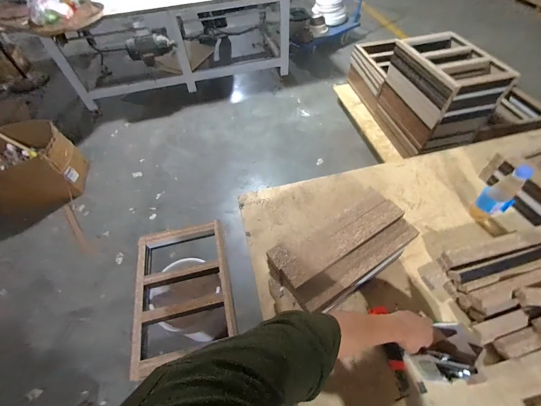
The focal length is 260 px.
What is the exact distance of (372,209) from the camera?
24.04 inches

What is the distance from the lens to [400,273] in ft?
2.259

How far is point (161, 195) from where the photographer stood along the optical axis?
1977mm

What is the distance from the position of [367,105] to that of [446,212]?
1594 mm

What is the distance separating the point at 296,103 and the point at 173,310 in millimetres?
2241

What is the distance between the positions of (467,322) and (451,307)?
0.041 metres

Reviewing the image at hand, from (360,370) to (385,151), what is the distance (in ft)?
5.577

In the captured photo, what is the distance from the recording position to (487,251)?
63.5 centimetres

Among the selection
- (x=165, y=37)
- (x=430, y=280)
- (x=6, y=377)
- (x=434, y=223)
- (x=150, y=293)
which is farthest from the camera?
(x=165, y=37)

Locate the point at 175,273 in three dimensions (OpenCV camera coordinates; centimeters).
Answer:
(-41.8, 30.9, 114.2)

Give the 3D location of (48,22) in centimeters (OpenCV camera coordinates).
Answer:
(-168.1, -137.0, 197.6)

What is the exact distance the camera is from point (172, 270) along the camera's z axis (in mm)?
1146

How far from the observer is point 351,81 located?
247.2cm

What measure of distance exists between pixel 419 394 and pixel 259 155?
204.3 centimetres

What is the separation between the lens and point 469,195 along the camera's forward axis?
840 mm

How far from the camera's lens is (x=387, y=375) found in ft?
1.819

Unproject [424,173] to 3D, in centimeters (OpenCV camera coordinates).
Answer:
(53.0, -10.2, 89.4)

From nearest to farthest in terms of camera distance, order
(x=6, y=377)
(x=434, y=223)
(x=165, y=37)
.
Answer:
(x=434, y=223) → (x=6, y=377) → (x=165, y=37)

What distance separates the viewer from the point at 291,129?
8.089 ft

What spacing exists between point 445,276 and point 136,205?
190.9 cm

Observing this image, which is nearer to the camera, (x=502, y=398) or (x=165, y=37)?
(x=502, y=398)

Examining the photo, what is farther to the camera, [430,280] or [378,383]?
[430,280]
